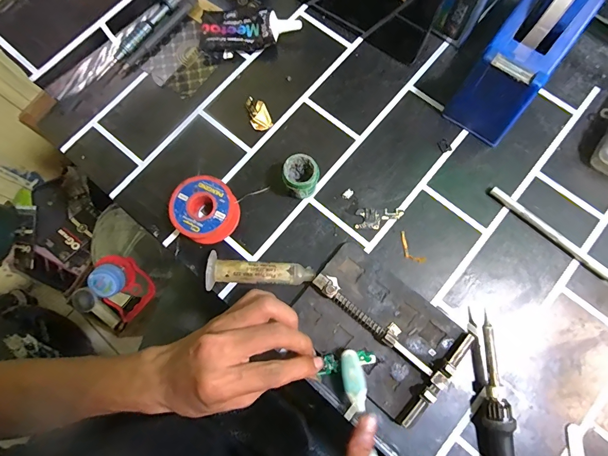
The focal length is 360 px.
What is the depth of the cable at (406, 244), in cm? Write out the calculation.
Edges: (400, 232), (424, 262)
Real size ≈ 3.4 cm
Size in pixels = √((424 - 400)² + (262 - 232)²) = 38 px
Depth = focal length × real size / size in pixels = 360 × 3.4 / 38 = 32.2 cm
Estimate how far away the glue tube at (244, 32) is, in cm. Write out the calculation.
Edges: (200, 37), (302, 24)
Real size ≈ 10.4 cm
Size in pixels = √((302 - 200)² + (37 - 24)²) = 103 px
Depth = focal length × real size / size in pixels = 360 × 10.4 / 103 = 36.3 cm
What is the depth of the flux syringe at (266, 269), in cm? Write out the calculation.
Edges: (204, 278), (314, 270)
Real size ≈ 9.3 cm
Size in pixels = √((314 - 204)² + (278 - 270)²) = 110 px
Depth = focal length × real size / size in pixels = 360 × 9.3 / 110 = 30.4 cm
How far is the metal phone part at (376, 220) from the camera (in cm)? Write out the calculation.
Edges: (354, 213), (403, 214)
Real size ≈ 4.3 cm
Size in pixels = √((403 - 354)² + (214 - 213)²) = 49 px
Depth = focal length × real size / size in pixels = 360 × 4.3 / 49 = 31.6 cm
